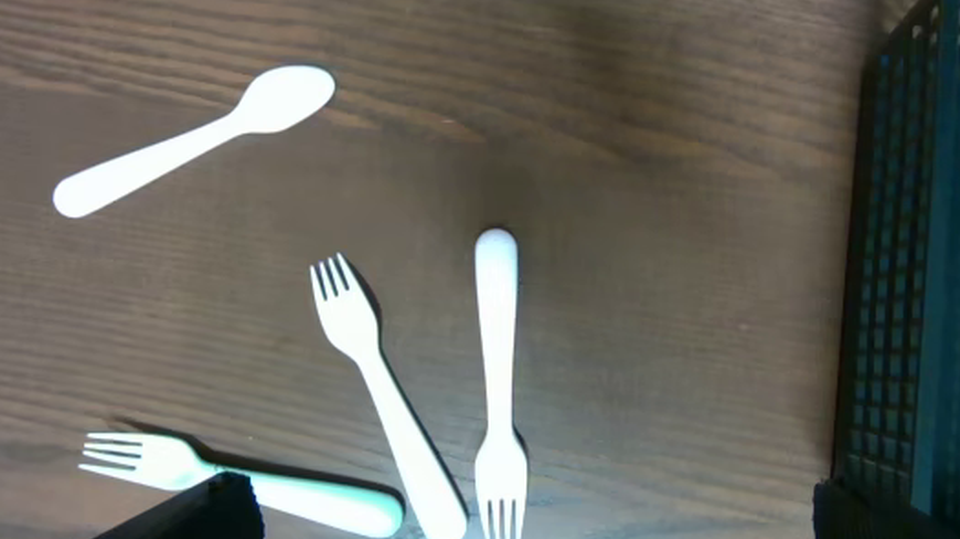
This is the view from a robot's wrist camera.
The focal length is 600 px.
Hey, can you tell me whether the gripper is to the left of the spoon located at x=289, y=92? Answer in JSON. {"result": false}
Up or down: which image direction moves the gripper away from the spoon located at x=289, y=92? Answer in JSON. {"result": "down"}
